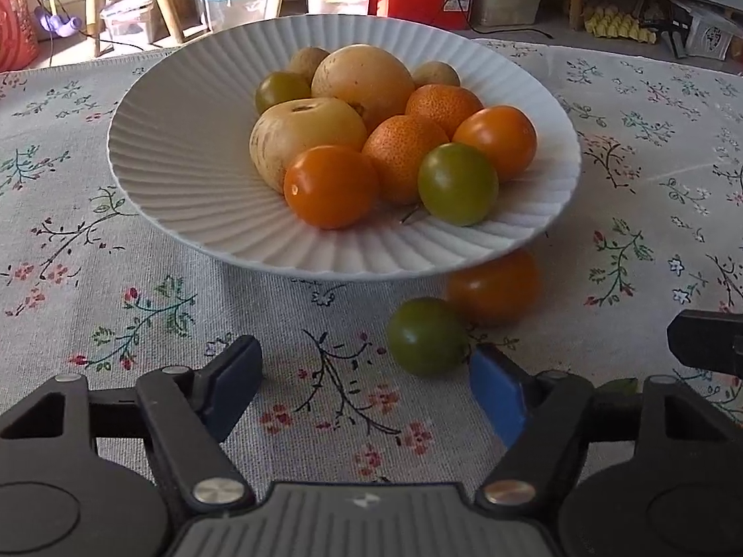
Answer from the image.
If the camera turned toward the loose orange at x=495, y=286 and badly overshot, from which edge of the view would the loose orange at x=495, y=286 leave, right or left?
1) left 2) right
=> 1) left
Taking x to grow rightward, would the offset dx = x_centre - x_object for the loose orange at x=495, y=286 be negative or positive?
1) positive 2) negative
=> 2) negative
